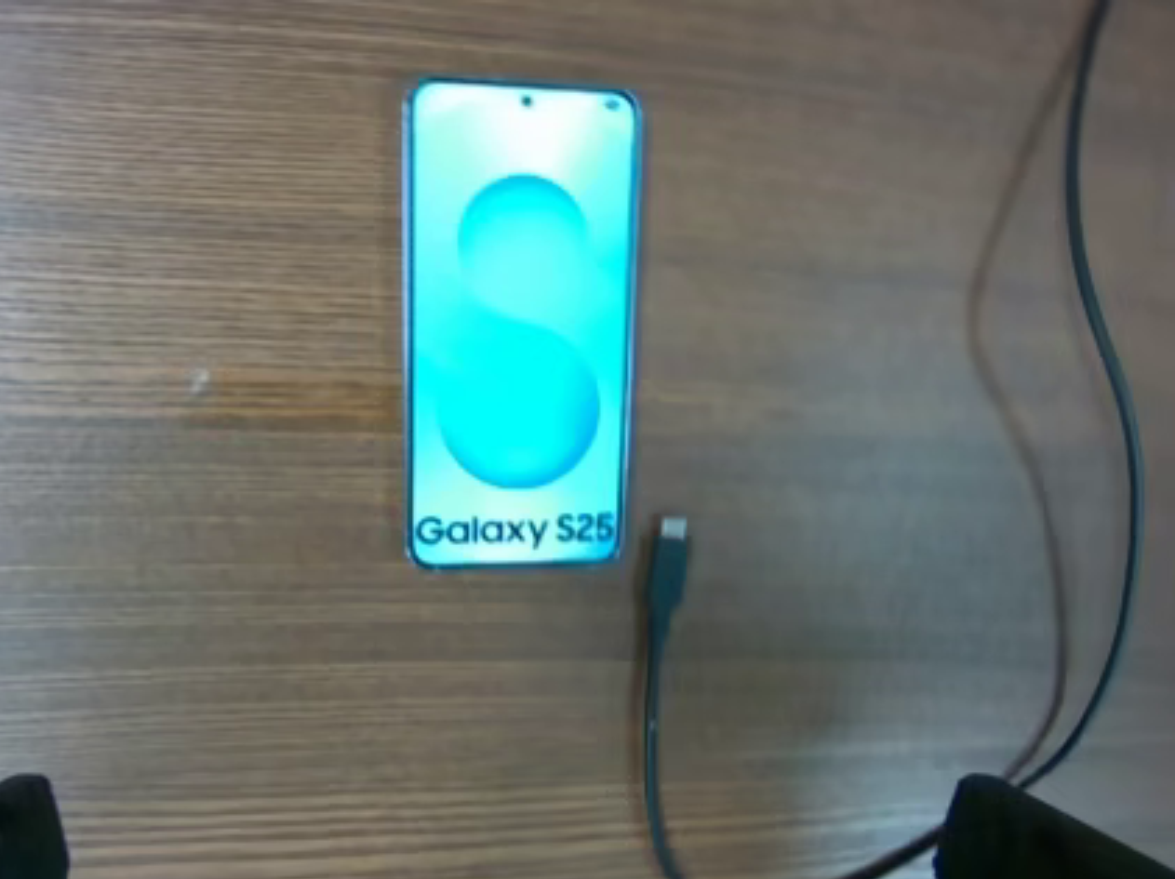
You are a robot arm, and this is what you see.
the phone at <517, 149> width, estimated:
7 centimetres
